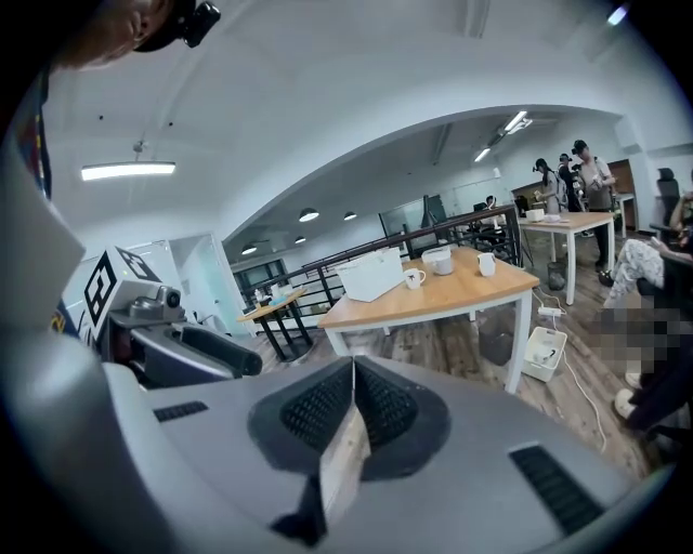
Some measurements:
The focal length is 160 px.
Operator: delta depth pixel (287, 194) vs pixel (221, 369)? A rough figure will do.
Robot: That's about 210 centimetres.
Operator: Which is the far one, pixel (453, 308) or pixel (258, 205)?
Robot: Pixel (258, 205), it's more distant.
Operator: Estimate the true distance between pixel (221, 369) and pixel (483, 282). A rough figure will do.
Robot: I get 81 centimetres.
Operator: Say whether pixel (439, 370) is located less than 46 centimetres from the camera that shot this.
Robot: No
Operator: How far apart are pixel (313, 165) and pixel (258, 205) in real space, point to point? A rough figure will do.
Robot: Looks like 116 centimetres.
Operator: Of pixel (483, 282) and pixel (313, 165), which sits deeper in the scene?
Robot: Pixel (313, 165), it's more distant.
